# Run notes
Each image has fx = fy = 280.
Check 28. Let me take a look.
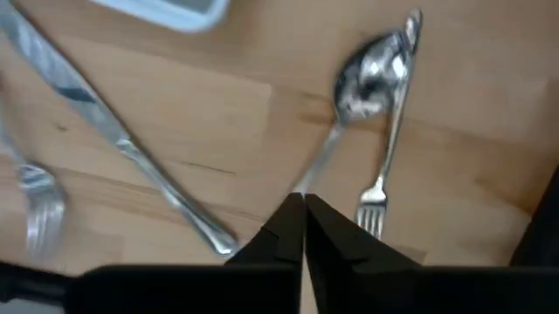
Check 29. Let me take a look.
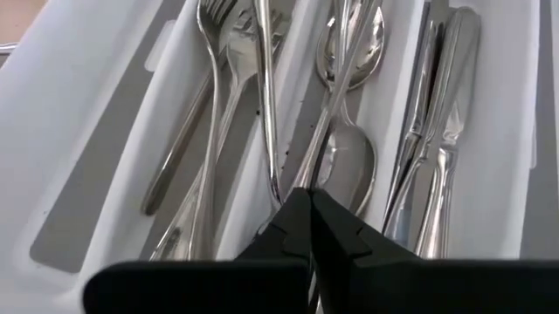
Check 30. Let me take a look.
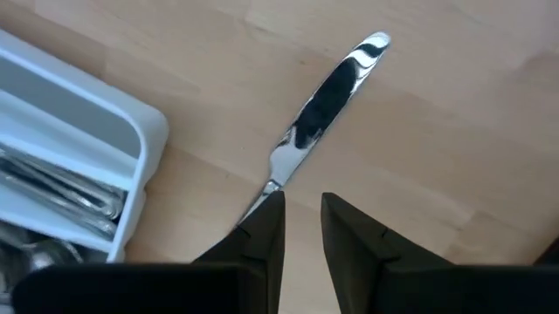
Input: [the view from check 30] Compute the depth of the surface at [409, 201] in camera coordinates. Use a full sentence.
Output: The surface at [409, 201] lies at roughly 189 mm from the camera.
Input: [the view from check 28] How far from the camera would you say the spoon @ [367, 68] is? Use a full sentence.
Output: By my estimate, the spoon @ [367, 68] is 187 mm from the camera.
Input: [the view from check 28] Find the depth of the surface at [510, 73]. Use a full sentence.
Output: The z-distance from the camera to the surface at [510, 73] is 184 mm.
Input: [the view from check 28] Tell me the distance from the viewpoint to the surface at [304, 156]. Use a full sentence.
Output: From the lens, the surface at [304, 156] is about 202 mm away.
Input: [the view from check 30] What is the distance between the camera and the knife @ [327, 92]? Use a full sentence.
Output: The distance from the camera to the knife @ [327, 92] is 175 mm.
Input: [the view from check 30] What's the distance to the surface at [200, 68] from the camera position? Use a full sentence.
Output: The surface at [200, 68] appears at a camera distance of 181 mm.
